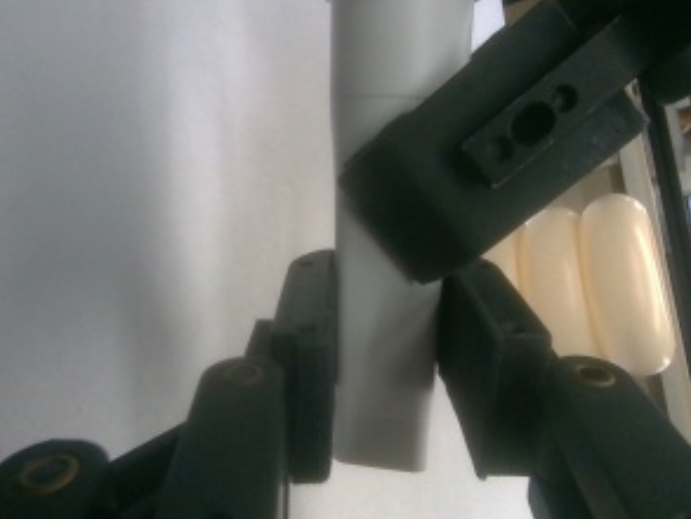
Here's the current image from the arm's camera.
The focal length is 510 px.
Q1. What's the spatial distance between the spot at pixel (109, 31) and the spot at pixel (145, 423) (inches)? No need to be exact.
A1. 4 in.

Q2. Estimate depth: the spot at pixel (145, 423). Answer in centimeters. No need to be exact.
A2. 12 cm.

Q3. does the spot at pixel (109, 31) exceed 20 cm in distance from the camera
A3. Nope.

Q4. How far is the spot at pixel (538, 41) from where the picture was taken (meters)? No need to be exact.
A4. 0.06 m.

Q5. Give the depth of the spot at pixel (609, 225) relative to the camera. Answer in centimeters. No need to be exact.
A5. 25 cm.

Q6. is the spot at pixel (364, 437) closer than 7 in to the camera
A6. Yep.

